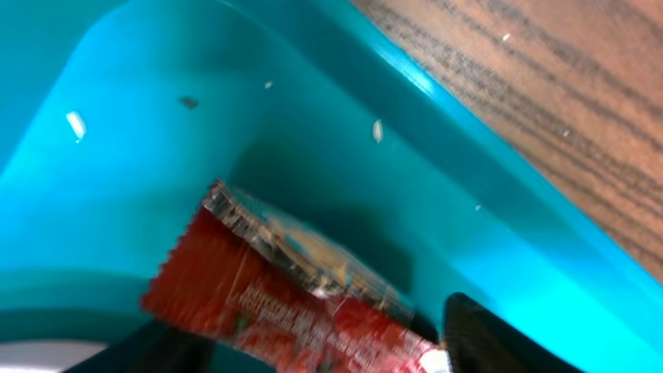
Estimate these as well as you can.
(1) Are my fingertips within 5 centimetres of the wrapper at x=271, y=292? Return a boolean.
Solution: true
